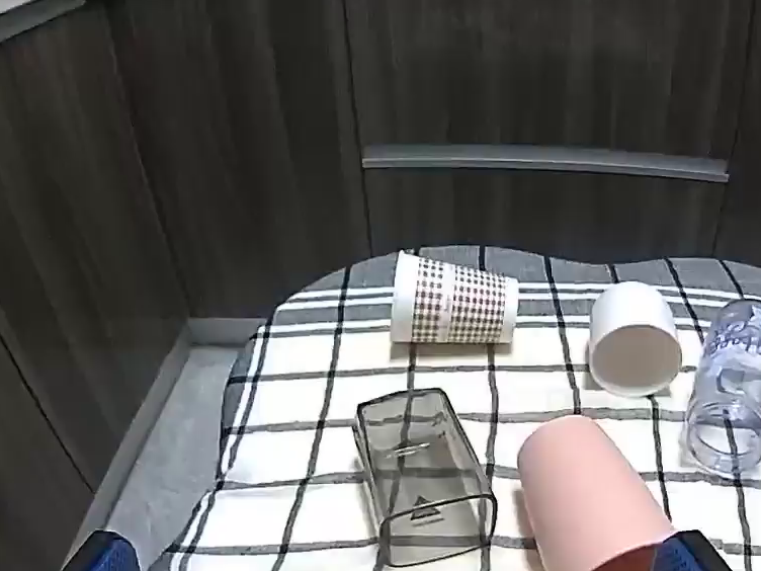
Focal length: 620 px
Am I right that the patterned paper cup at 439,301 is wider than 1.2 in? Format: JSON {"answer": true}
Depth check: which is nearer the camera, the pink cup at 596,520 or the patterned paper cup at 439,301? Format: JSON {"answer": "pink cup"}
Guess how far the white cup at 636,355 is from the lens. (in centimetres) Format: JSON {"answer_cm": 41.8}
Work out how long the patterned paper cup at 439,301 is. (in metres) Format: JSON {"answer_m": 0.095}
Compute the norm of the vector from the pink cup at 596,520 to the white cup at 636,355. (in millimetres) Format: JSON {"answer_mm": 166}
